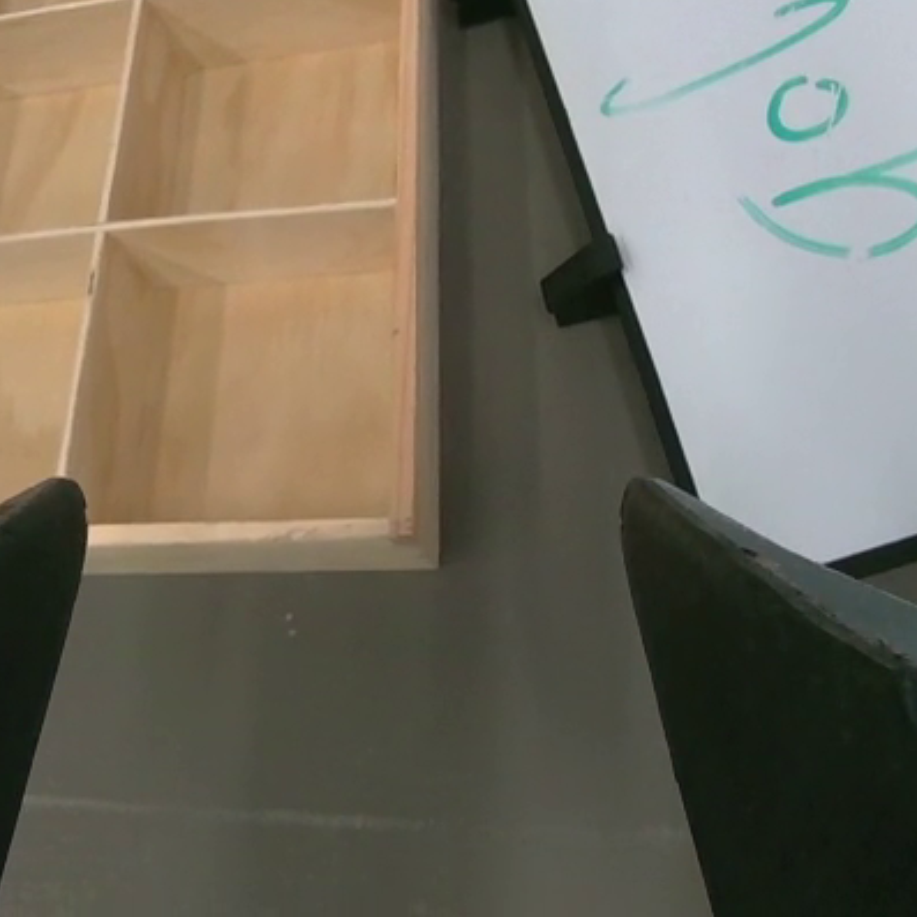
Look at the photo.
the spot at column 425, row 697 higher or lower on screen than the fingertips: Lower
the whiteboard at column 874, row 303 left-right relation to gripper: Right
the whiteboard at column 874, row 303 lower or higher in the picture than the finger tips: Higher
